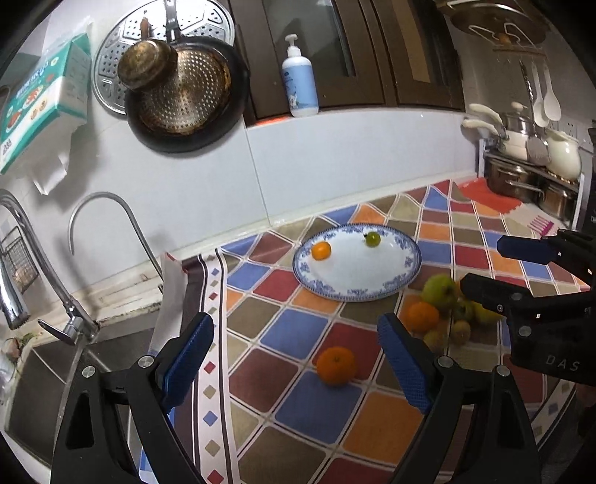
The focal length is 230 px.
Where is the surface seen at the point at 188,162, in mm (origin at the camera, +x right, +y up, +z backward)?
(-198, 167, -369)

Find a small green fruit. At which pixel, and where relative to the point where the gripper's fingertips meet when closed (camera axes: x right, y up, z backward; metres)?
(371,239), offset (0.140, 0.059, -0.271)

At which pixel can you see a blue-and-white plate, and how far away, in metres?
(402, 277), 0.309 metres

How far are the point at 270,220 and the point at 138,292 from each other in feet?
1.144

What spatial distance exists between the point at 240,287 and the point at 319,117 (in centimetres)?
36.0

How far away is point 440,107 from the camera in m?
0.512

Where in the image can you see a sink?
[45,376]

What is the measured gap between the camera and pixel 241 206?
1.450 feet

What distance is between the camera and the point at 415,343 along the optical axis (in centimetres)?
8.0

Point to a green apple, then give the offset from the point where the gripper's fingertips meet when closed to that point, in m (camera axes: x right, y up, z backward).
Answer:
[438, 289], offset (0.174, -0.009, -0.106)

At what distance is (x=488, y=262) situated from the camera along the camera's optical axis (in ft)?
0.976

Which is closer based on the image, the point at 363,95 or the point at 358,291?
the point at 358,291

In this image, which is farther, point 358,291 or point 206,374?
point 358,291

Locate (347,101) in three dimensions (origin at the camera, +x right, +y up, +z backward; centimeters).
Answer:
(12.5, 36.3, -45.5)

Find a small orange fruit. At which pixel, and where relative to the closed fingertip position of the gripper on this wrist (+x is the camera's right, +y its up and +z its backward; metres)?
[321,250], offset (0.045, 0.040, -0.265)

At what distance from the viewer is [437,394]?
5.3 cm

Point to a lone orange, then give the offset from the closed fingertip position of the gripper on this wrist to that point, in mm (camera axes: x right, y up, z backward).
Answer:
[336,365], offset (40, -74, -69)

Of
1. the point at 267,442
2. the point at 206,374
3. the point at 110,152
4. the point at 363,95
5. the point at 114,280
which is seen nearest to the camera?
the point at 267,442

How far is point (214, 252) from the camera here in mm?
432

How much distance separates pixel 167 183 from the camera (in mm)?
373

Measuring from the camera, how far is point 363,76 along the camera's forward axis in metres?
0.429

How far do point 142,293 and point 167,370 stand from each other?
0.478 m

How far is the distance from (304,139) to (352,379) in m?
0.412
